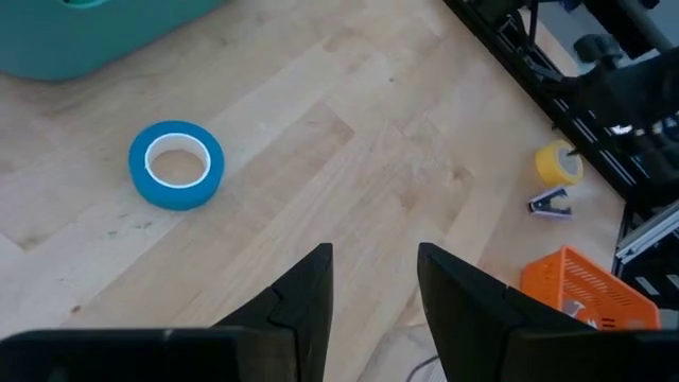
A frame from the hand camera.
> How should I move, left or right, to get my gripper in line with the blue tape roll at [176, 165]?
left
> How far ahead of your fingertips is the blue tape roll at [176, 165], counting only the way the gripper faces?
approximately 0.159 metres
